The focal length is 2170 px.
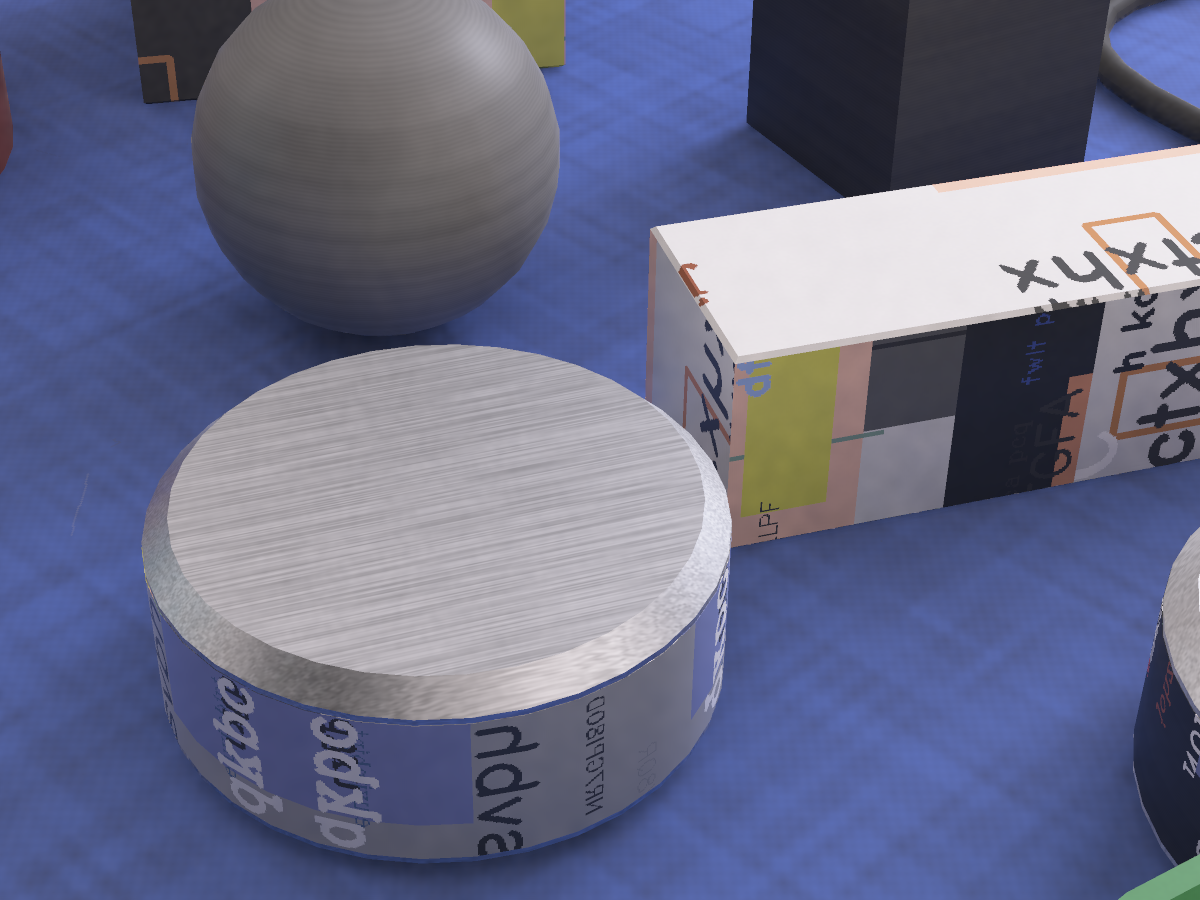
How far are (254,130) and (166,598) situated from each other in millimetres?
102

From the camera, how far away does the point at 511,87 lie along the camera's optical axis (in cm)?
37.5

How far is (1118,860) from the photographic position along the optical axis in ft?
0.997

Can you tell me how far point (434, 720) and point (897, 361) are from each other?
10.6 cm

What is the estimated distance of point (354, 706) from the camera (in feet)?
0.923

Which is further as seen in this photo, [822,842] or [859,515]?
[859,515]

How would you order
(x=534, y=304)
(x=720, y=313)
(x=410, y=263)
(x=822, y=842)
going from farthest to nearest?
(x=534, y=304)
(x=410, y=263)
(x=720, y=313)
(x=822, y=842)

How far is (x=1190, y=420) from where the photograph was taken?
372 millimetres

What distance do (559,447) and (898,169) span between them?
140mm

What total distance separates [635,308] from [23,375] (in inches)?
4.52

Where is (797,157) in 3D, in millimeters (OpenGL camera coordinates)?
(42, 62, -461)

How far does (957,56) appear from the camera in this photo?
16.68 inches

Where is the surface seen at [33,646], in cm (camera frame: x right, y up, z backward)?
(-8.8, -3.1, -33.7)

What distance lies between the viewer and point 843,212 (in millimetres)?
370

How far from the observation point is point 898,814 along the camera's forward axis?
310 millimetres

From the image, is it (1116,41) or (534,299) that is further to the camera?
(1116,41)

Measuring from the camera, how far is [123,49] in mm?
501

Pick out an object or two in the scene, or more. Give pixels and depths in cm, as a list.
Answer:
- can (439,602): 29.3 cm
